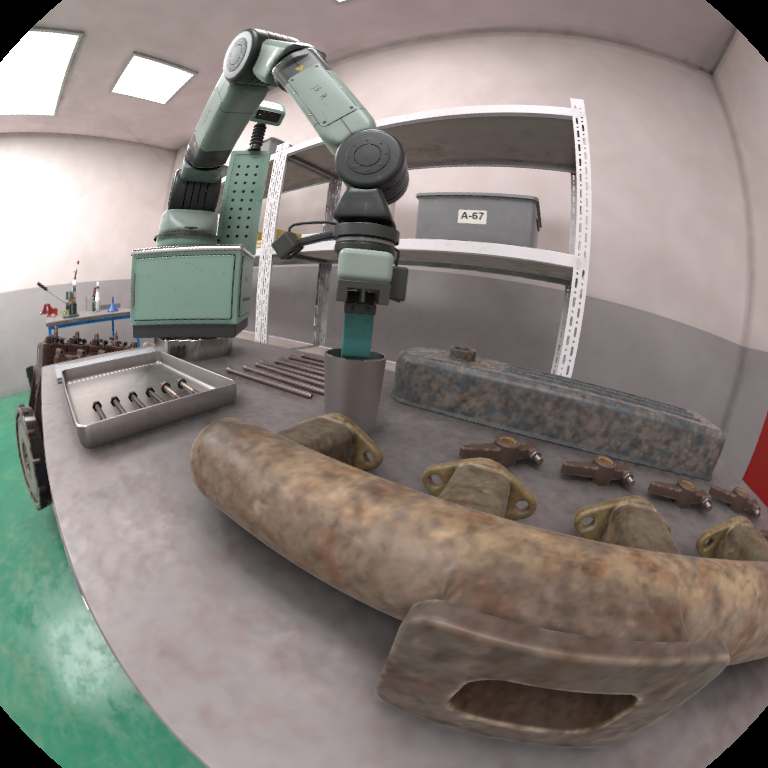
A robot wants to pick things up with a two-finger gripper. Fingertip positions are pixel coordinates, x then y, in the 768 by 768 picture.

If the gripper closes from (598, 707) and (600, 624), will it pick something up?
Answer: Yes

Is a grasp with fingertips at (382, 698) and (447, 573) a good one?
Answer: No

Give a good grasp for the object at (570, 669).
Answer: [[587, 710], [593, 620]]

